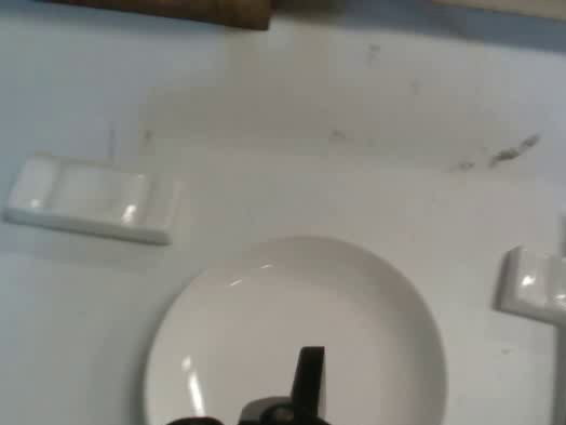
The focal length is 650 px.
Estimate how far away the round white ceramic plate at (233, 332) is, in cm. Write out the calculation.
Physical size ~ 17.5 cm
Opposite edges: (158, 332), (442, 354)
Size in pixels = sqrt((442 - 158)**2 + (354 - 332)**2) = 285 px
Distance = focal length * physical size / size in pixels = 650 * 17.5 / 285 = 39.9 cm
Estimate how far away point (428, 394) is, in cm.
40.7
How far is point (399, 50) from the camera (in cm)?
49.4
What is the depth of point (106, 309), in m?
0.42
